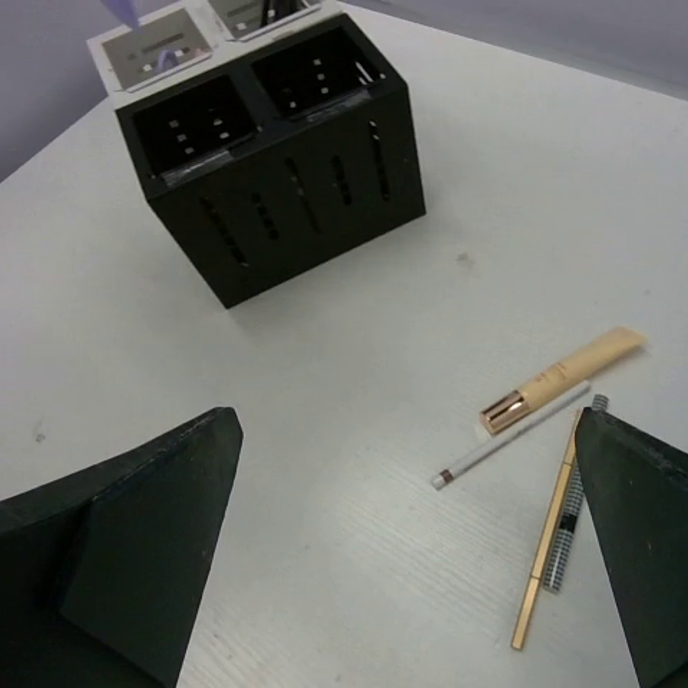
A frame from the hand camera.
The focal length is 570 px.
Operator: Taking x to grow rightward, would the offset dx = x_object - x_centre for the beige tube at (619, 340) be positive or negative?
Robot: Positive.
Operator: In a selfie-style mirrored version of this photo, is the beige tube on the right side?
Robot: No.
